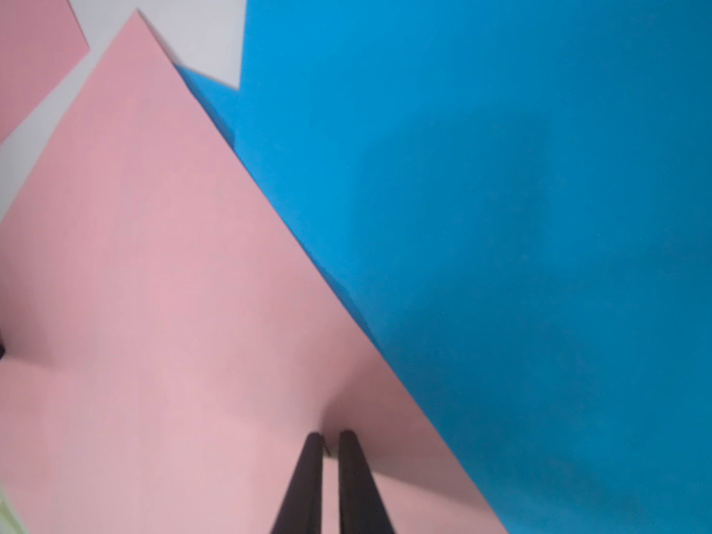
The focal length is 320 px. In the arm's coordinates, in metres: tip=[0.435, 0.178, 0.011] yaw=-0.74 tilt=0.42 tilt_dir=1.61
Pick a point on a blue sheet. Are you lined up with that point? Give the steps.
Blue sheet: at (526, 209)
Going straight down, the gripper lands at: (345, 413)
Offset right in the image: about 0.047 m
Offset up in the image: about 0.064 m
Image right, in the arm's axes = (cos(yaw), sin(yaw)) = (cos(-0.74), sin(-0.74)) = (0.738, -0.674)
Image up, in the arm's axes = (-sin(yaw), cos(yaw)) = (0.674, 0.738)
Move = offset right * image right + offset up * image up = 0.047 * (0.738, -0.674) + 0.064 * (0.674, 0.738) = (0.078, 0.016) m
New position = tip + move = (0.435, 0.178) + (0.078, 0.016) = (0.513, 0.194) m
Length of the move = sqrt(0.078^2 + 0.016^2) = 0.080 m
Lined up (within 0.02 m)? 0.080 >= 0.02, so no
